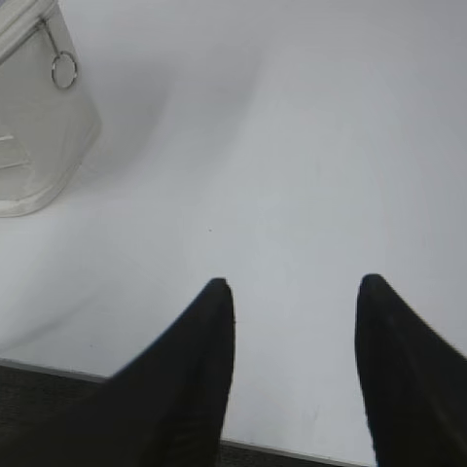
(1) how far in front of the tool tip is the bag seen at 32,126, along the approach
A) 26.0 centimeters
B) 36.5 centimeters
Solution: A)
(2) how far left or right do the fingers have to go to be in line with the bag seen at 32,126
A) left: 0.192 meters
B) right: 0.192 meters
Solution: A)
